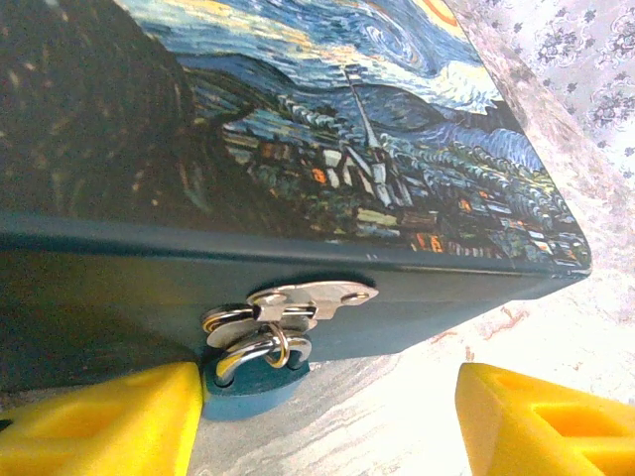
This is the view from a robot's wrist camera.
Question: depth of the surface at column 461, row 387
Answer: about 9.1 cm

Question: I need to know which of the surface at column 368, row 405 and the surface at column 60, row 21 is farther from the camera.
Answer: the surface at column 368, row 405

Question: What's the z-distance of the surface at column 548, row 252 from the camera?
Answer: about 9.2 cm

